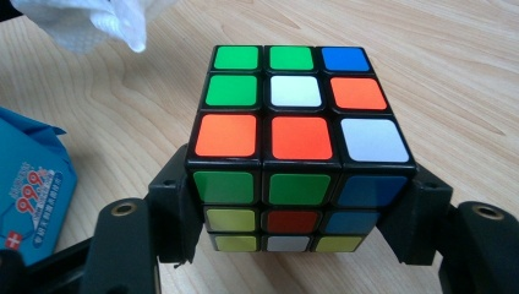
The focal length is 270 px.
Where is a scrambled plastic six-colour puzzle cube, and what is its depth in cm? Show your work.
Location: (296, 147)
Edge pixels: (187, 148), (408, 148)
Apparent size = 408 - 187 = 221 px
Real size ~ 5.8 cm
Distance from the camera = focal length * real size / apparent size = 270 * 5.8 / 221 = 7.1 cm
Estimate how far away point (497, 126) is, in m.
0.17
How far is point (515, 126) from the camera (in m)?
0.17
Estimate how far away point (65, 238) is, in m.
0.14
